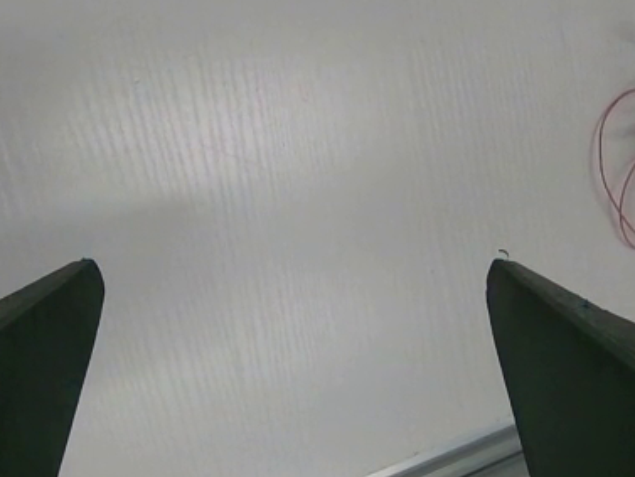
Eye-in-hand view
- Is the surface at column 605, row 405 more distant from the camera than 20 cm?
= No
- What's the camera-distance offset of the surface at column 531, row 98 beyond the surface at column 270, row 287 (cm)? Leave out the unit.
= 4.7
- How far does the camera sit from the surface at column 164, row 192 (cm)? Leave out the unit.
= 27.9
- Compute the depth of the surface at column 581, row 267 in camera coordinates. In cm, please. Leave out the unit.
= 38.2
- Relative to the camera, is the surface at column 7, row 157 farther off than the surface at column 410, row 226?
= No
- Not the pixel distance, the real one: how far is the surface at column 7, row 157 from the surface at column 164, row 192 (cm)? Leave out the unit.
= 6.4
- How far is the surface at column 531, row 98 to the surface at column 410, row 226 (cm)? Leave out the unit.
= 10.0
